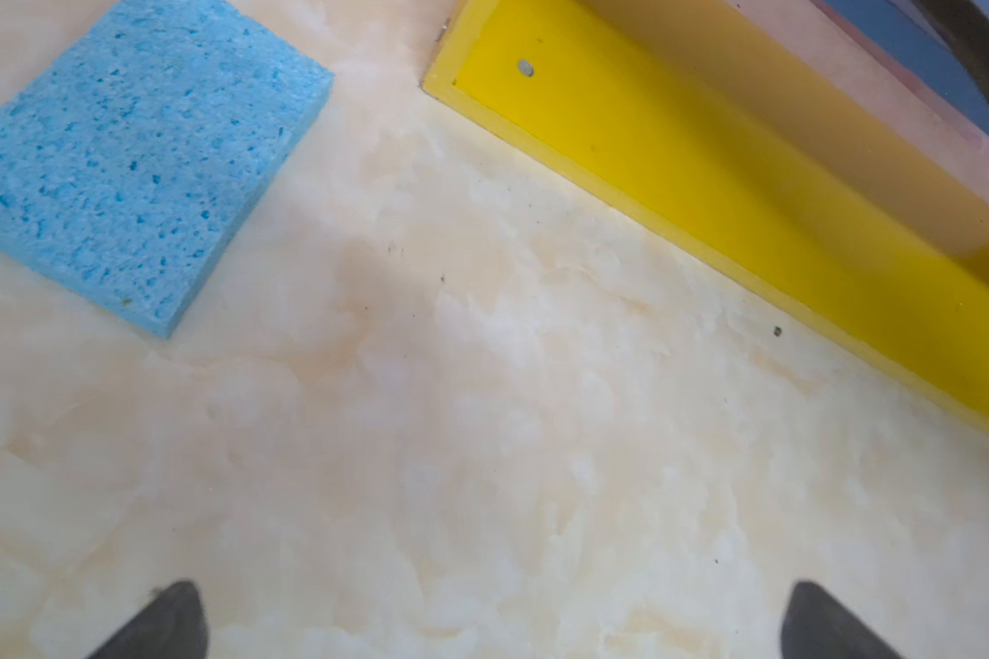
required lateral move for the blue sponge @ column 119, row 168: Left.
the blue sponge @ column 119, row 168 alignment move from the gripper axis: 0.119 m left and 0.028 m up.
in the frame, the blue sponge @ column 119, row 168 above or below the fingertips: Above.
